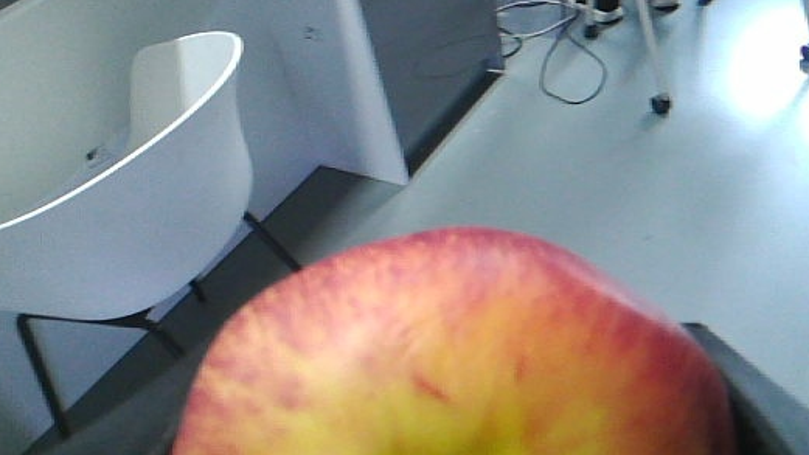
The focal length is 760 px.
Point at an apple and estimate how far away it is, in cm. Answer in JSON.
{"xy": [443, 402], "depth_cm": 7.9}
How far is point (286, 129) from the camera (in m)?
2.126
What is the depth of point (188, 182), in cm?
115.0
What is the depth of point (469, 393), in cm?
8.0
